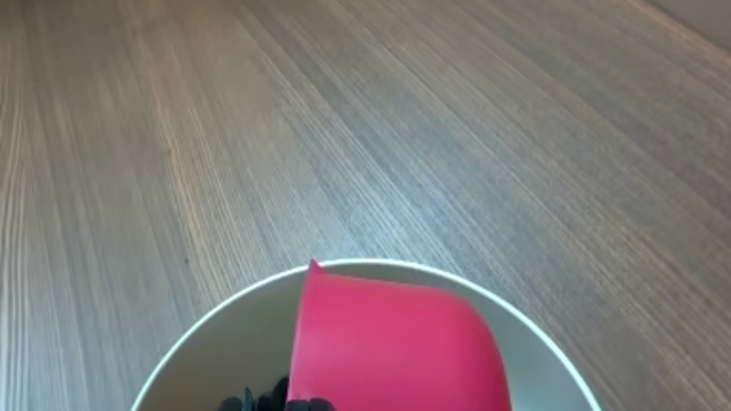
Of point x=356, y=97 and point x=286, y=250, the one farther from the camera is point x=356, y=97.
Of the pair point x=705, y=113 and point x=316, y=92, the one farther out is point x=316, y=92.
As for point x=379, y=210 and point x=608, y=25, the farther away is point x=608, y=25.
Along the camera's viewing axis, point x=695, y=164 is 38.5 centimetres out.
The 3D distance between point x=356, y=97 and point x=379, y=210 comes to 11.3 centimetres.
